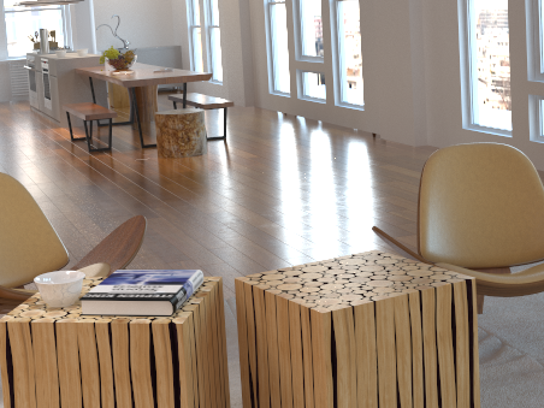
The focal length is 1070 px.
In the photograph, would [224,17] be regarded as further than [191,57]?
No

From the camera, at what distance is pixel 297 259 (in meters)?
5.72

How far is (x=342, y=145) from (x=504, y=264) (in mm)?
5707

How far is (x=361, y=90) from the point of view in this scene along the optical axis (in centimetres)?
1094

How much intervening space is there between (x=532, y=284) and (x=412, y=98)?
5.86 m

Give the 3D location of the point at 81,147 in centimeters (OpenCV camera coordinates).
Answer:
(-195, -58, 1080)

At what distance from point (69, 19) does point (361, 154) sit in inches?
372

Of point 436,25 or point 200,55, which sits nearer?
point 436,25

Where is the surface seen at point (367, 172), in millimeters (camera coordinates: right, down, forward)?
(735, -246, 8316)

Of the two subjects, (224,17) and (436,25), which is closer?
(436,25)

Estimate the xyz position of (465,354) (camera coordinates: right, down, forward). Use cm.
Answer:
(57, 44, 325)

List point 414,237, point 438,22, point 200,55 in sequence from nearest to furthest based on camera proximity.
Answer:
point 414,237, point 438,22, point 200,55

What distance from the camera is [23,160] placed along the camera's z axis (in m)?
10.1

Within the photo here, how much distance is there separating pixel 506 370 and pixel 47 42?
37.6 ft

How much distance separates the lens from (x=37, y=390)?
3040 mm

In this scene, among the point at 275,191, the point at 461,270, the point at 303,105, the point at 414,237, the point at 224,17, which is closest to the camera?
the point at 461,270

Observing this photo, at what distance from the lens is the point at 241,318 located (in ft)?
11.0

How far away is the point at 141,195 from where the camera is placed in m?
7.86

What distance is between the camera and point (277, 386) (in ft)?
10.6

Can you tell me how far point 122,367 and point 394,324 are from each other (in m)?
0.78

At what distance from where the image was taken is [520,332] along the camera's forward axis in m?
4.34

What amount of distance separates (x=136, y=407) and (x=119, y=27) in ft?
48.1

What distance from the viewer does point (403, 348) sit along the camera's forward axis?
3121 millimetres
